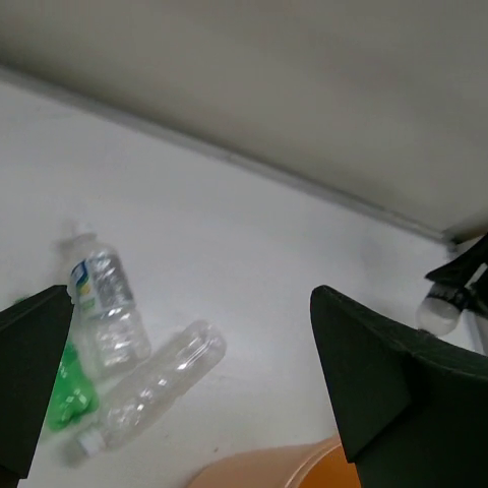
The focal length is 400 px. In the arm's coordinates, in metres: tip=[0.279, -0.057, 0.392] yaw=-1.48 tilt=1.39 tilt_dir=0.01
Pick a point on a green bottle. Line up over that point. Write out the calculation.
Green bottle: pixel (74, 399)
Spot straight below the gripper: (75, 402)
Offset right in the picture ≈ -0.002 m
Offset up in the picture ≈ 0.003 m
Picture right, in the arm's axes = (cos(yaw), sin(yaw)) = (cos(-1.48), sin(-1.48)) = (0.091, -0.996)
Picture up, in the arm's axes = (-sin(yaw), cos(yaw)) = (0.996, 0.091)
Move = offset right × picture right + offset up × picture up = -0.002 × (0.091, -0.996) + 0.003 × (0.996, 0.091) = (0.003, 0.002) m
New position = tip + move = (0.279, -0.057) + (0.003, 0.002) = (0.282, -0.055) m
Length of the move = √(0.003² + 0.002²) = 0.004 m
Lined up already (within 0.02 m)? 0.004 < 0.02, so yes
